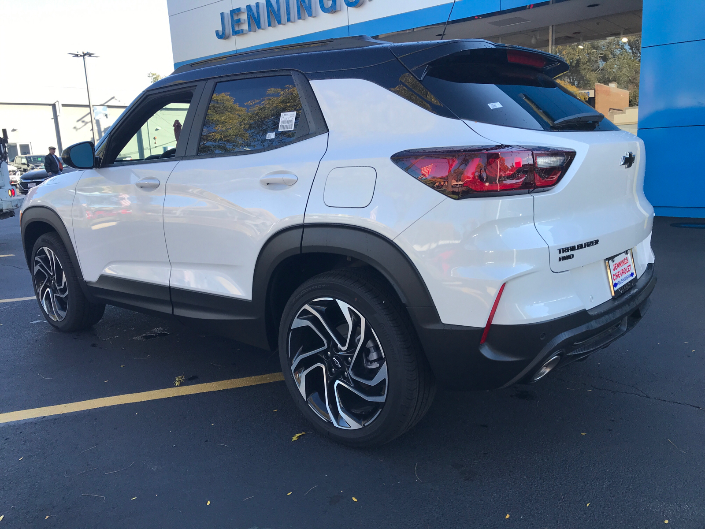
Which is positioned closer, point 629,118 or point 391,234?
point 391,234

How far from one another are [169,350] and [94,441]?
1.30 metres

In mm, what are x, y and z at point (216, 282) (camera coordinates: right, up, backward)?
(-745, -98, -3104)

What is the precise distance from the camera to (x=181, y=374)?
374 cm

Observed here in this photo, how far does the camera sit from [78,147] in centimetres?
369

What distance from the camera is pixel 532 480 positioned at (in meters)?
2.44

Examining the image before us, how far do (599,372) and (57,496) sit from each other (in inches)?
118

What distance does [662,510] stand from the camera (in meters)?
2.20

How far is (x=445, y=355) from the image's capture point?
2330mm

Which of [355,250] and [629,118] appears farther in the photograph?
[629,118]

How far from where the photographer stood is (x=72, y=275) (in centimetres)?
423

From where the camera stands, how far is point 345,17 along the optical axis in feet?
41.8

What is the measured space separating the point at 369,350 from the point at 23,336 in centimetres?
341

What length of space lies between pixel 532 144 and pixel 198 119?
1.93 m

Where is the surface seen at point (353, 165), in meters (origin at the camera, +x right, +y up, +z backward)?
(0.00, 0.43, -2.47)

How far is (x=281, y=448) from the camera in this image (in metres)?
2.78

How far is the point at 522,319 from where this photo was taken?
2184mm

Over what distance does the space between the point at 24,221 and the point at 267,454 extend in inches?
122

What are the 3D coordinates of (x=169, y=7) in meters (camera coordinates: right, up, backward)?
(-5.45, 7.65, -16.86)

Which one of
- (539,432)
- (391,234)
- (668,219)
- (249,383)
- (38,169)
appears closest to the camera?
(391,234)

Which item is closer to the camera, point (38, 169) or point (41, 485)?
point (41, 485)

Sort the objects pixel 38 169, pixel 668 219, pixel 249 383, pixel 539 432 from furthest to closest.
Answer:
pixel 38 169
pixel 668 219
pixel 249 383
pixel 539 432

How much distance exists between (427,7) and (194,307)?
32.9 ft
